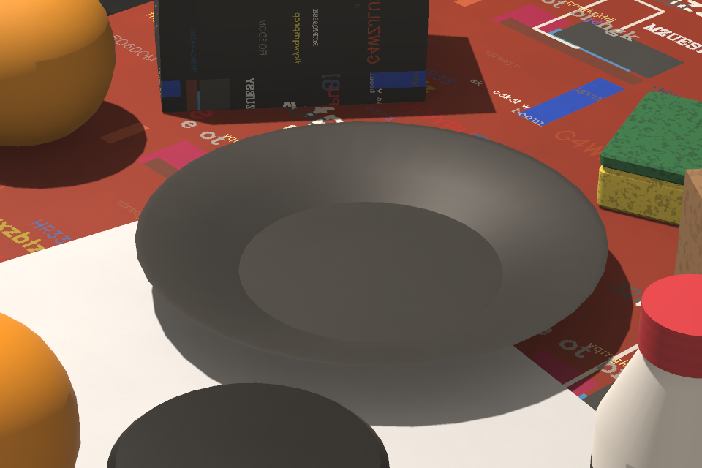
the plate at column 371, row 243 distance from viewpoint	830 mm
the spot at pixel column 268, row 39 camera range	916 mm
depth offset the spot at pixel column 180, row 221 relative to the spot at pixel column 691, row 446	252 mm
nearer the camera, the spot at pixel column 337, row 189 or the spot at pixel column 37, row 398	the spot at pixel column 37, row 398
